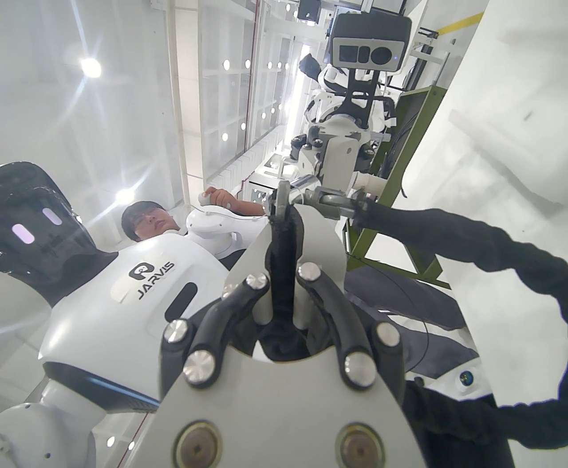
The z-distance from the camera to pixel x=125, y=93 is 2.92 m.
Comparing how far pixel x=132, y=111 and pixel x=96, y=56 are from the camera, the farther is pixel x=132, y=111.
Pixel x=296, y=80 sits 5.70 m from the camera.
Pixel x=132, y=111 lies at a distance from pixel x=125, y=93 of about 0.25 m.
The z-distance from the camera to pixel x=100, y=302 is 0.29 m.
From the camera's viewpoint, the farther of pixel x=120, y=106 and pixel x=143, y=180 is pixel x=143, y=180.
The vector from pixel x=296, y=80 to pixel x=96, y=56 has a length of 4.63 m.
